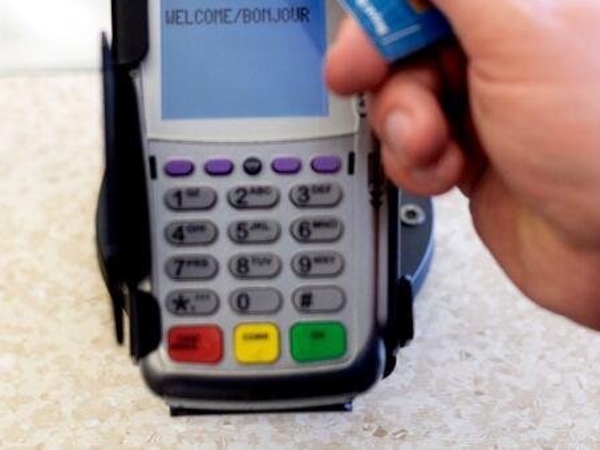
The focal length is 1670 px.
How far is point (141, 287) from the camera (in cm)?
52.5
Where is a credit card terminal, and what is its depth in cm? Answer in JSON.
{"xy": [235, 109], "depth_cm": 53.7}
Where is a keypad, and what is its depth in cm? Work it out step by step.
Position in the image: (255, 258)
Opposite edges: (250, 157), (260, 364)
Span in pixels = √((260 − 250)² + (364 − 157)²) = 207 px
Actual span ≈ 6.6 cm
Distance = focal length × actual span / span in pixels = 1670 × 6.6 / 207 = 53.2 cm
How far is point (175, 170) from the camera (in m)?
0.534
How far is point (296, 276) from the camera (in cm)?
53.1
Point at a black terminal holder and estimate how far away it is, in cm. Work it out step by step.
Position in the image: (132, 181)
Opposite edges: (104, 89), (394, 360)
Span in pixels = √((394 − 104)² + (360 − 89)²) = 397 px
Actual span ≈ 12.6 cm
Distance = focal length × actual span / span in pixels = 1670 × 12.6 / 397 = 53.0 cm
